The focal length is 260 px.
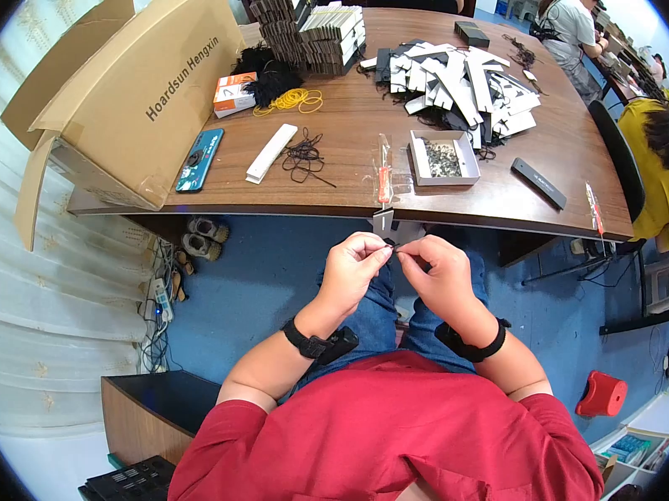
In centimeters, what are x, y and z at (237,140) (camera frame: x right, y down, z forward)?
(-20.5, -23.0, 48.0)

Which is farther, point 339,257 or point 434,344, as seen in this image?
point 434,344

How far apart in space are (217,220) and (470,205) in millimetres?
1177

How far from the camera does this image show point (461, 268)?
27.1cm

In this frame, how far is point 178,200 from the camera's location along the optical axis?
0.46 m

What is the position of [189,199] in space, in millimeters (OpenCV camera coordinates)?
(-290, -101, 451)

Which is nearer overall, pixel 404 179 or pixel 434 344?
pixel 404 179

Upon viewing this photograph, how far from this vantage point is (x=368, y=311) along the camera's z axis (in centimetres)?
52.0

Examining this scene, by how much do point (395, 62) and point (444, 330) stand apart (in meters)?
0.55

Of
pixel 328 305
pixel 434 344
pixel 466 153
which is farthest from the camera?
pixel 434 344

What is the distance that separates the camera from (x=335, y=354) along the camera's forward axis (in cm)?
36.9

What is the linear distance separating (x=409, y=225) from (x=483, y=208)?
1.942ft

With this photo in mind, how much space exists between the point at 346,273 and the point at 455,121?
0.34 meters

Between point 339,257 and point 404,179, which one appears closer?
point 339,257

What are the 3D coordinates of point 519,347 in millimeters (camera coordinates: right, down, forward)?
(259, 139, 276)

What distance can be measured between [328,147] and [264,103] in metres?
0.21

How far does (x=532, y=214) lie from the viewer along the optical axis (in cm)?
36.3

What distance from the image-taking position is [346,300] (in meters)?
0.31

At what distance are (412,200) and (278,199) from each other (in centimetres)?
22.0

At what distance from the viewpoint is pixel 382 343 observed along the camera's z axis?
504 mm

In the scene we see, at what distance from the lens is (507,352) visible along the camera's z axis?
0.902 ft

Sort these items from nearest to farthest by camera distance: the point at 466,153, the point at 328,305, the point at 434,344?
the point at 328,305 < the point at 466,153 < the point at 434,344

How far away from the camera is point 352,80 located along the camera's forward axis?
0.49 metres
